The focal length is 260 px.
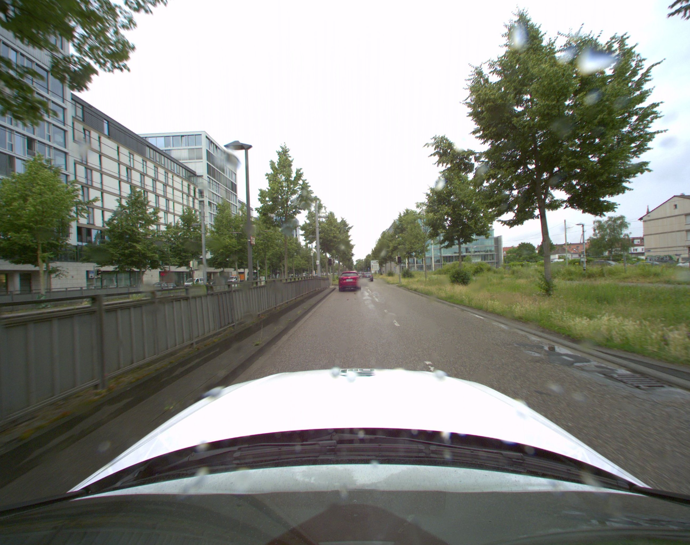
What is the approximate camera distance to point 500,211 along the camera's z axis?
13962mm

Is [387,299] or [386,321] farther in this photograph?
[387,299]

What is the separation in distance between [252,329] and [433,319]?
5313 millimetres

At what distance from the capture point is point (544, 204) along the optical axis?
1148 cm

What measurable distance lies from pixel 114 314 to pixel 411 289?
1870 cm

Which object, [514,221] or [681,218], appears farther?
[681,218]

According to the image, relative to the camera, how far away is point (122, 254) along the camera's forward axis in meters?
29.7

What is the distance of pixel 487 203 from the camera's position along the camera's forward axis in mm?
11685

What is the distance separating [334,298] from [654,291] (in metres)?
14.4

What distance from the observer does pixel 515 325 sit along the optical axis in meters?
6.86

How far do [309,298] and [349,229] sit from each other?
20.1 m

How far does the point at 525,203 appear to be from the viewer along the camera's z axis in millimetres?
12396

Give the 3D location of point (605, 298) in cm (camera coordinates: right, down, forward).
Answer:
(976, 102, 987)

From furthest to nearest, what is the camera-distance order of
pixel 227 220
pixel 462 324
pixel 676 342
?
1. pixel 227 220
2. pixel 462 324
3. pixel 676 342

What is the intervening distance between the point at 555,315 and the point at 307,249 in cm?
7553

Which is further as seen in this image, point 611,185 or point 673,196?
point 673,196

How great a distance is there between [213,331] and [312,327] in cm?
313

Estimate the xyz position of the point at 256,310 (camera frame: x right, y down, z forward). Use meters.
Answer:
(-2.42, 1.01, 6.71)

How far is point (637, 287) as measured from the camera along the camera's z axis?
1140cm

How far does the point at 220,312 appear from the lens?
4881mm

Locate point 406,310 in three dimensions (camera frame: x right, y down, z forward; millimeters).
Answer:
(2168, 1520, 9920)

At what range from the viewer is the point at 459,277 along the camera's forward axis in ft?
67.8

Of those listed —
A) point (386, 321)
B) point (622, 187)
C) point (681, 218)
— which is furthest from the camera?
point (681, 218)
